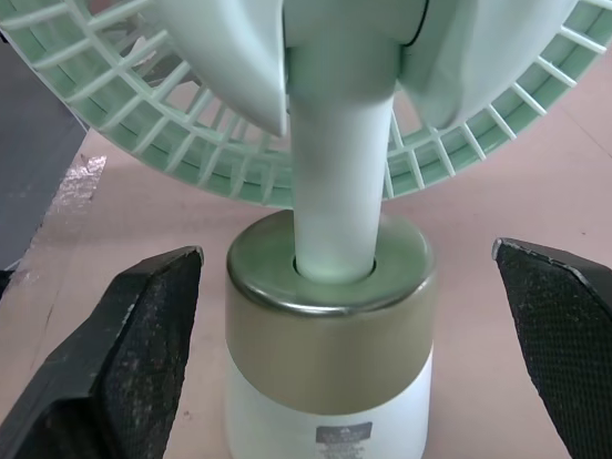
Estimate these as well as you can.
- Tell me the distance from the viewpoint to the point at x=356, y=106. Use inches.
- 2.7 in
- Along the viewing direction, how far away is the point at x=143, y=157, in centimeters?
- 11.0 cm
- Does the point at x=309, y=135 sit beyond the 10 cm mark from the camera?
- no
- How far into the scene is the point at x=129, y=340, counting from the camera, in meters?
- 0.064 m
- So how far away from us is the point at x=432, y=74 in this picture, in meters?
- 0.064 m
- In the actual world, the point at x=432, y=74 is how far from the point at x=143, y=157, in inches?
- 3.0 in
